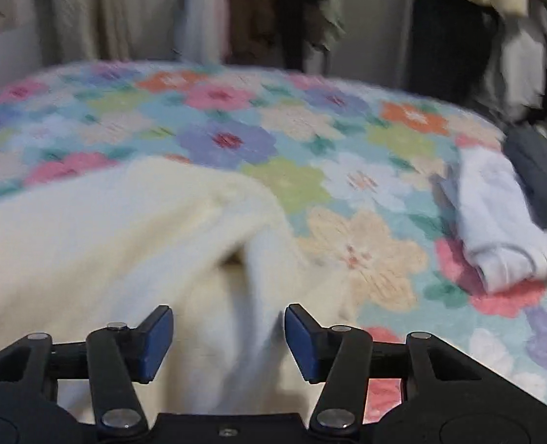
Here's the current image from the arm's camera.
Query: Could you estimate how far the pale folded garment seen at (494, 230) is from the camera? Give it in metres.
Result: approx. 0.382 meters
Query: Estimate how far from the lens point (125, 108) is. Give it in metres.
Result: approx. 0.659 meters
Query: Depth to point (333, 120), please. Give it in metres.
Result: approx. 0.683 meters
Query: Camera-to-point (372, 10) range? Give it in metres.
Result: approx. 1.230 meters
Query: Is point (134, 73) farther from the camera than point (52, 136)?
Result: yes
